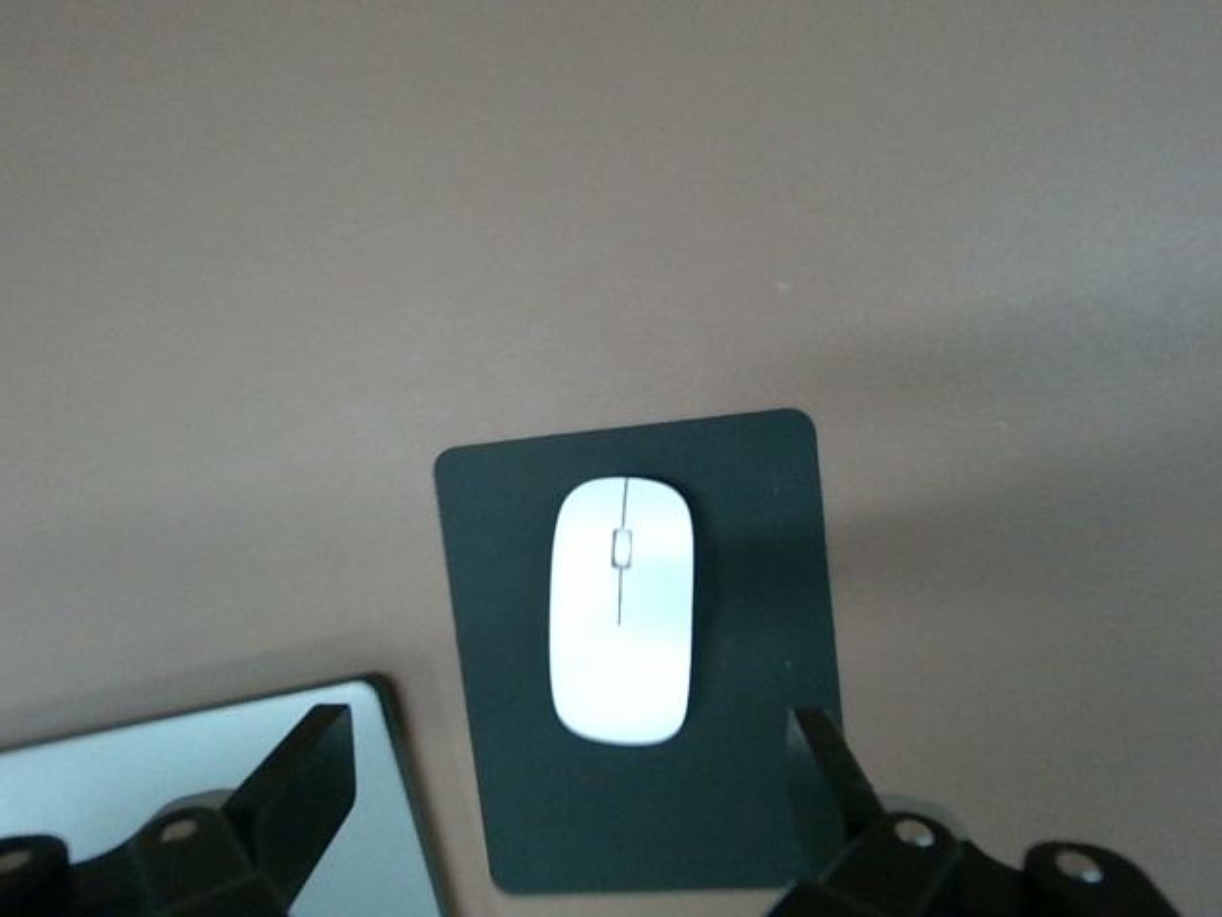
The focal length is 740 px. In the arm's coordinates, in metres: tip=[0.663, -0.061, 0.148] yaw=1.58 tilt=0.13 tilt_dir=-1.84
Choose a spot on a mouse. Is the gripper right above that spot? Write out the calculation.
Mouse: at (621, 608)
Where the gripper would land: (633, 605)
Offset right in the image ≈ -0.004 m
Offset up in the image ≈ -0.001 m
Image right, in the arm's axes = (cos(yaw), sin(yaw)) = (cos(1.58), sin(1.58)) = (-0.009, 1.000)
Image up, in the arm's axes = (-sin(yaw), cos(yaw)) = (-1.000, -0.009)
Move = offset right × image right + offset up × image up = -0.004 × (-0.009, 1.000) + (-0.001) × (-1.000, -0.009) = (0.001, -0.004) m
Goal = tip + move = (0.663, -0.061) + (0.001, -0.004) = (0.664, -0.065) m
Distance to move = √(0.001² + (-0.004)²) = 0.004 m
Lined up (within 0.02 m)? 0.004 < 0.02, so yes
